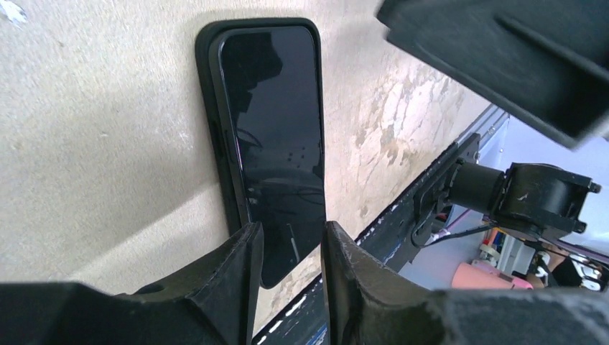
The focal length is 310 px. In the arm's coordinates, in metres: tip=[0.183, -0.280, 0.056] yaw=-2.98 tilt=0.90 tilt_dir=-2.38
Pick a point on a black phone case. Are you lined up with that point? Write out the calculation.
Black phone case: at (209, 108)
Going straight down, the gripper lands at: (246, 202)
Offset right in the picture ≈ -0.012 m
Offset up in the picture ≈ 0.053 m
Picture right, in the arm's axes = (cos(yaw), sin(yaw)) = (cos(-2.98), sin(-2.98)) = (-0.987, -0.161)
Picture up, in the arm's axes = (-sin(yaw), cos(yaw)) = (0.161, -0.987)
Move = offset right × picture right + offset up × picture up = -0.012 × (-0.987, -0.161) + 0.053 × (0.161, -0.987) = (0.020, -0.050) m
Goal = tip + move = (0.183, -0.280) + (0.020, -0.050) = (0.203, -0.330) m
Length of the move = √(0.020² + (-0.050)²) = 0.054 m
Lined up (within 0.02 m)? 0.054 ≥ 0.02, so no
